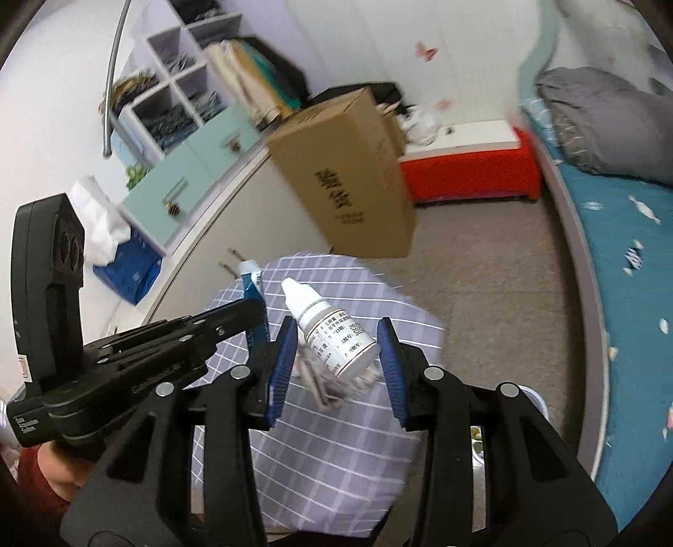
Seen from the camera, the point at (509, 98) lies at a depth of 1041 mm.
The camera is separated from the point at (132, 280) by 735 mm.
Between the point at (307, 83) and the point at (475, 276), the one lying at greater depth is the point at (307, 83).
Between the point at (393, 259) and the point at (344, 163), the more distant from the lens is the point at (393, 259).
Along the camera's viewing axis, the point at (150, 166) is 784 mm out.
